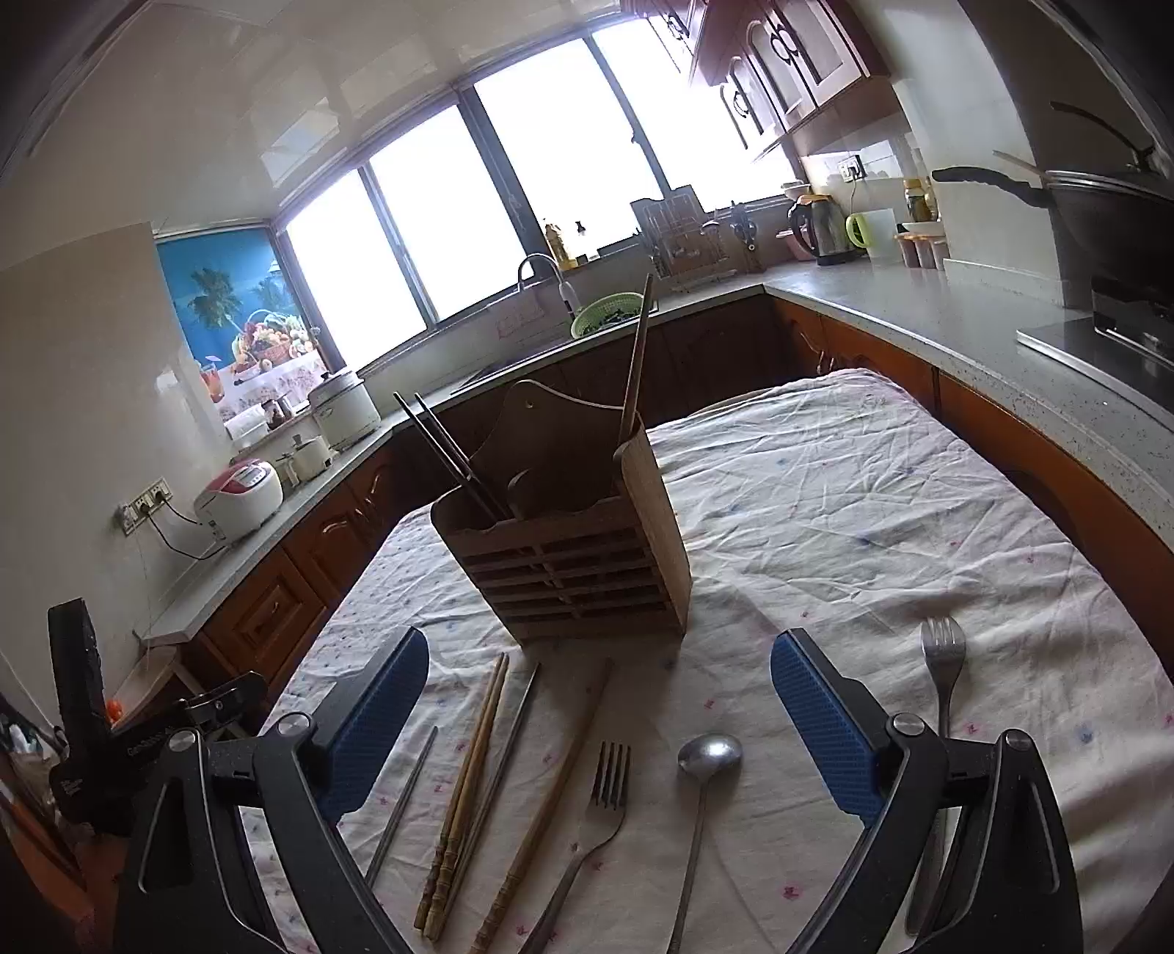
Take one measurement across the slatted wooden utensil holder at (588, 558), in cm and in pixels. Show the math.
True size ≈ 17.9 cm
Edges: (553, 391), (565, 636)
Apparent size = sqrt((565 - 553)^2 + (636 - 391)^2) = 245 px
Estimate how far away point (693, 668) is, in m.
0.272
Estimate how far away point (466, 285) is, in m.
2.009
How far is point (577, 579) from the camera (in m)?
0.298
